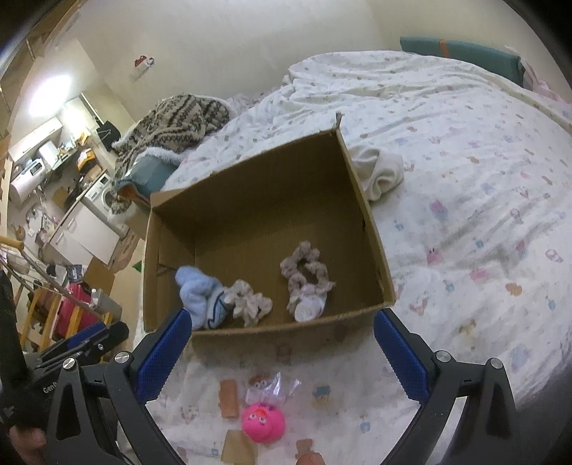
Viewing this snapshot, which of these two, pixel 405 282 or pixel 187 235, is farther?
pixel 187 235

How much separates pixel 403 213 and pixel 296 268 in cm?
16.8

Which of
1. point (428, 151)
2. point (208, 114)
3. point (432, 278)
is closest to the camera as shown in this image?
point (432, 278)

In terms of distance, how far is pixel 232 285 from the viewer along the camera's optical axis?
0.284 metres

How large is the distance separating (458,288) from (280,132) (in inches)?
27.68

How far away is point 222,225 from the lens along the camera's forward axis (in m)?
0.351

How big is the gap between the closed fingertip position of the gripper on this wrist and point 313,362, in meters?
0.122

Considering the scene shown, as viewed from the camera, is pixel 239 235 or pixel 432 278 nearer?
pixel 432 278

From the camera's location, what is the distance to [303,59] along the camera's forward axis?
1118 mm

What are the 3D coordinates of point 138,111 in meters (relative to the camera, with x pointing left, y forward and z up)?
(1.198, 1.244, 1.120)

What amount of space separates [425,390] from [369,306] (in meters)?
0.182

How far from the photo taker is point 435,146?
1.015 ft

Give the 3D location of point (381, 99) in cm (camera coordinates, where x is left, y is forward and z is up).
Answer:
(-33.3, 57.2, 50.7)

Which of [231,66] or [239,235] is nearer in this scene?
[239,235]

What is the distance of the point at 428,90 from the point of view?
0.462 metres

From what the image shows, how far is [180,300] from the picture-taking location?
0.298m

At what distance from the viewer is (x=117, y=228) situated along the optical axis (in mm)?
2237

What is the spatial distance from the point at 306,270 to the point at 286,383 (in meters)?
0.136

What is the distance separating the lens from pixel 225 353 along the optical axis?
256 mm

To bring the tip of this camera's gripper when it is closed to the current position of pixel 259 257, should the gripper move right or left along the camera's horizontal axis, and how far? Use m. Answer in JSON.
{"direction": "left", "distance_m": 0.035}

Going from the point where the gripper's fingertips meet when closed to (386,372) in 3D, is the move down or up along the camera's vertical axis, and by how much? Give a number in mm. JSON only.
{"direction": "down", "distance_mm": 79}

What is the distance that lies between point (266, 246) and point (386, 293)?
0.186m

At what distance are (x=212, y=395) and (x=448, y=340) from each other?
0.910ft

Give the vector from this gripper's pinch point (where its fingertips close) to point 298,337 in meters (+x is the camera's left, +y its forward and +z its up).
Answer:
(-0.015, 0.110, -0.066)

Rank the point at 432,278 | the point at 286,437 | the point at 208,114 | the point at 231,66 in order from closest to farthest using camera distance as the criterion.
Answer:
the point at 286,437 < the point at 432,278 < the point at 208,114 < the point at 231,66

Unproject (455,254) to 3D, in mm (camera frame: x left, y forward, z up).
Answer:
(-211, 210, -7)

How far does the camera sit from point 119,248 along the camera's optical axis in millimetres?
2192
